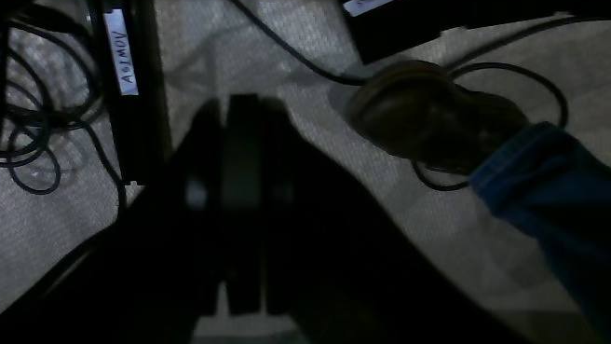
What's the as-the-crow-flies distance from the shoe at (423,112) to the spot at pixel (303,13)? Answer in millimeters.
~164 millimeters
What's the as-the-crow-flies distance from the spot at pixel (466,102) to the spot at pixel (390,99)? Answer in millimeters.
~81 millimeters
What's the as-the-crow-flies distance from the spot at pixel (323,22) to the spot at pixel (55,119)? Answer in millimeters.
~322 millimeters
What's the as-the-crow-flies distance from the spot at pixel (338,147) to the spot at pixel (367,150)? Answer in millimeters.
~38 millimeters
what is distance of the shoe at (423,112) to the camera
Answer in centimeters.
~52.5 centimeters
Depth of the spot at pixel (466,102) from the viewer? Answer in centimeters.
~54.0 centimeters
